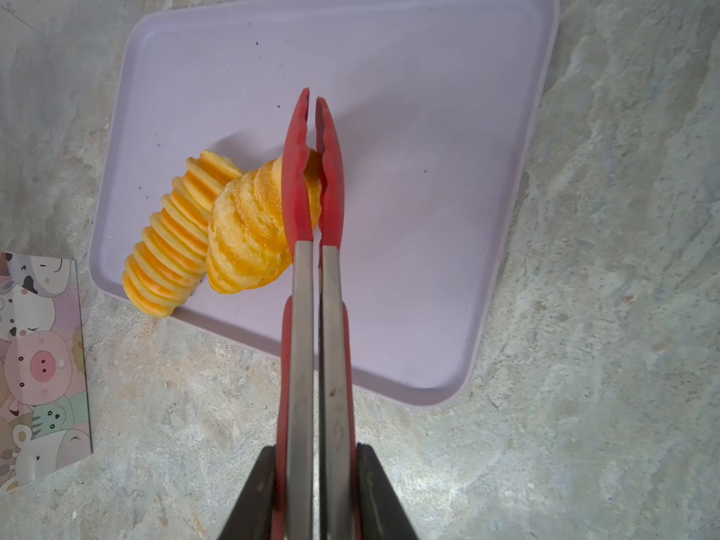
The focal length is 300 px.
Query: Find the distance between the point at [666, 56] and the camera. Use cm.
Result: 20.8 cm.
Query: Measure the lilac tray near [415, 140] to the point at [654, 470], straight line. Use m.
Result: 0.232 m.
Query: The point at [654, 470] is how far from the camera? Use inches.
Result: 7.4 in.
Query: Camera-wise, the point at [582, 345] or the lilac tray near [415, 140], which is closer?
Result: The point at [582, 345].
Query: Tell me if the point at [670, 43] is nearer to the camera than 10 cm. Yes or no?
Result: No.
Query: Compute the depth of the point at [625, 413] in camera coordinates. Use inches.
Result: 7.6 in.
